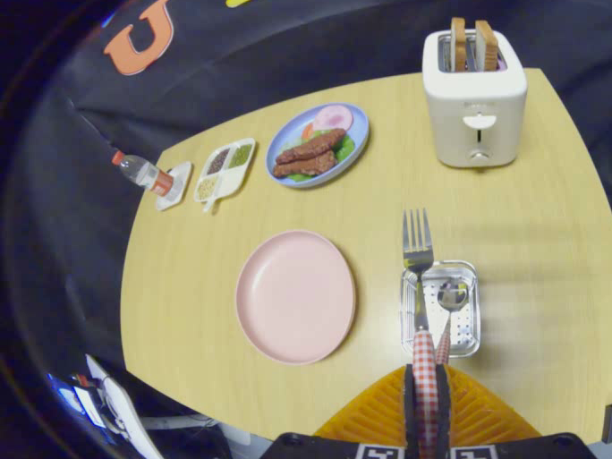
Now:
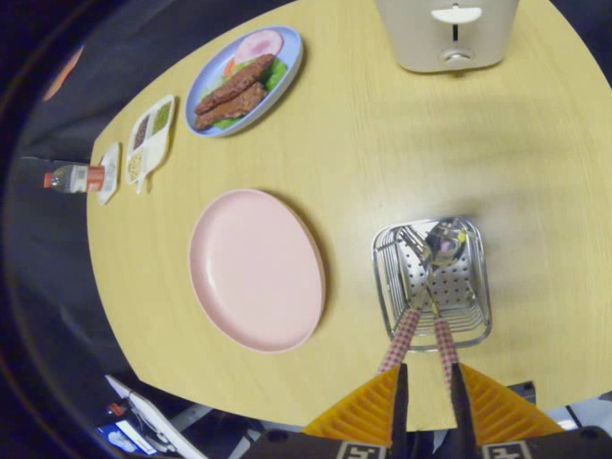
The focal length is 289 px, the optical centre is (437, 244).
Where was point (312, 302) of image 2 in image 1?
[338, 330]
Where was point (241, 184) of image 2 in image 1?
[302, 228]
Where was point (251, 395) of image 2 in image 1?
[247, 404]
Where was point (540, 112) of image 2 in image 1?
[541, 203]
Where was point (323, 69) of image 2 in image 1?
[381, 149]
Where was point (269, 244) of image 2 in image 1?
[314, 279]
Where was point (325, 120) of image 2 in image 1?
[379, 194]
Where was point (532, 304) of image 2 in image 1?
[520, 355]
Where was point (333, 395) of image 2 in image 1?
[327, 417]
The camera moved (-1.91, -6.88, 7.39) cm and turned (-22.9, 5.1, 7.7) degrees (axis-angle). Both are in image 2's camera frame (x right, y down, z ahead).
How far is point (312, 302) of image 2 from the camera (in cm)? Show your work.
Match in image 1: (338, 330)
Lens distortion: too large to triangulate
Depth by eye: about 29.1 cm
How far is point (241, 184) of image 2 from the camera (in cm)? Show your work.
Match in image 1: (302, 228)
Lens distortion: too large to triangulate
Depth by eye: about 29.2 cm
